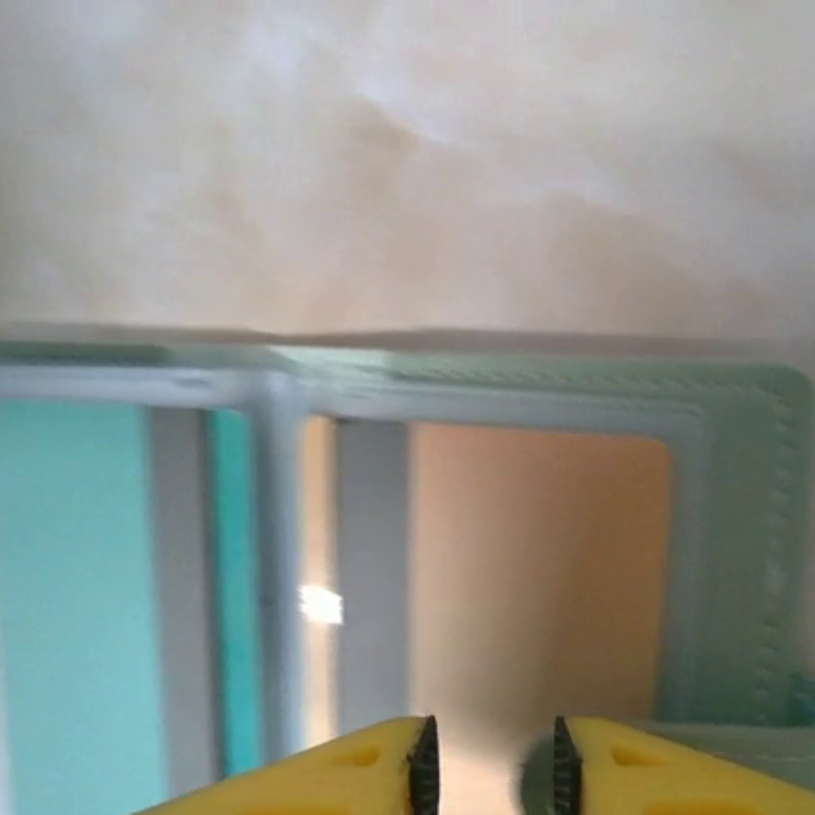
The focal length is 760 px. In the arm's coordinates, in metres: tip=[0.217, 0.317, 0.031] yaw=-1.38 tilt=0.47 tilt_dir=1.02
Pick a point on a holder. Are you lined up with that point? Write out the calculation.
Holder: at (733, 557)
Going straight down, the gripper lands at: (544, 688)
Gap right in the picture: about 0.027 m
Gap up in the picture: about 0.021 m
Picture right, in the arm's axes = (cos(yaw), sin(yaw)) = (cos(-1.38), sin(-1.38)) = (0.190, -0.982)
Picture up, in the arm's axes = (-sin(yaw), cos(yaw)) = (0.982, 0.190)
Move = gap right * picture right + gap up * picture up = 0.027 * (0.190, -0.982) + 0.021 * (0.982, 0.190) = (0.026, -0.023) m
Target = tip + move = (0.217, 0.317) + (0.026, -0.023) = (0.243, 0.294) m
Distance to move = sqrt(0.026^2 + (-0.023)^2) = 0.035 m
Lined up (within 0.02 m)? 0.035 >= 0.02, so no
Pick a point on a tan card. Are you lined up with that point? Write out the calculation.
Tan card: at (541, 576)
Going straight down, the gripper lands at: (544, 688)
Gap right in the picture: about 0.000 m
Gap up in the picture: about 0.016 m
Picture right, in the arm's axes = (cos(yaw), sin(yaw)) = (cos(-1.38), sin(-1.38)) = (0.190, -0.982)
Picture up, in the arm's axes = (-sin(yaw), cos(yaw)) = (0.982, 0.190)
Move = gap right * picture right + gap up * picture up = 0.000 * (0.190, -0.982) + 0.016 * (0.982, 0.190) = (0.016, 0.003) m
Target = tip + move = (0.217, 0.317) + (0.016, 0.003) = (0.233, 0.320) m
Distance to move = sqrt(0.016^2 + 0.003^2) = 0.016 m
Lined up (within 0.02 m)? 0.016 < 0.02, so yes
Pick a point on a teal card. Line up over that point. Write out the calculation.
Teal card: at (62, 595)
Going straight down, the gripper lands at: (544, 688)
Gap right in the picture: about -0.093 m
Gap up in the picture: about 0.005 m
Picture right, in the arm's axes = (cos(yaw), sin(yaw)) = (cos(-1.38), sin(-1.38)) = (0.190, -0.982)
Picture up, in the arm's axes = (-sin(yaw), cos(yaw)) = (0.982, 0.190)
Move = gap right * picture right + gap up * picture up = -0.093 * (0.190, -0.982) + 0.005 * (0.982, 0.190) = (-0.013, 0.092) m
Target = tip + move = (0.217, 0.317) + (-0.013, 0.092) = (0.204, 0.409) m
Distance to move = sqrt((-0.013)^2 + 0.092^2) = 0.093 m
Lined up to begin with (within 0.02 m)? 0.093 >= 0.02, so no
